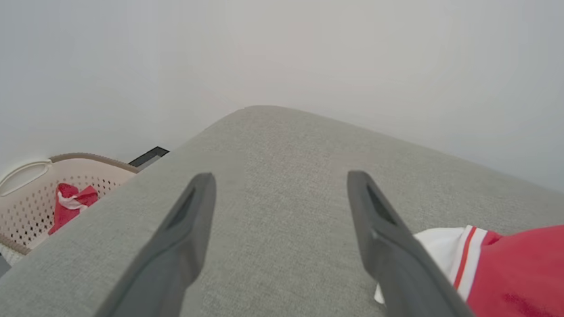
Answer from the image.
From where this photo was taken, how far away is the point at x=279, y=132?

Its depth is about 454 mm.

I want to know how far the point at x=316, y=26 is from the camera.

Roughly 622 mm from the viewpoint.

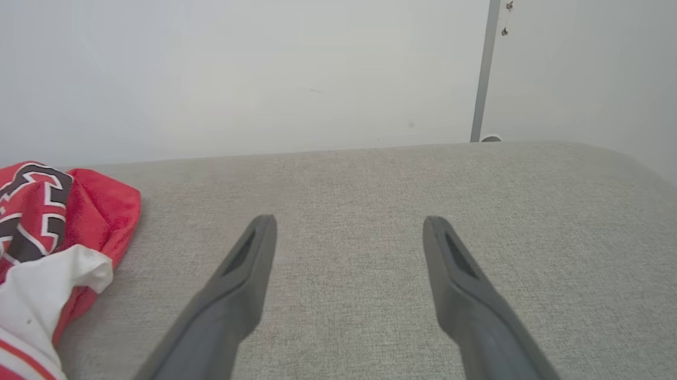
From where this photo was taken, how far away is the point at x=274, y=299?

Its depth is about 236 mm.

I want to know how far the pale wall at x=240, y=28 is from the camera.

Roughly 500 mm from the viewpoint.

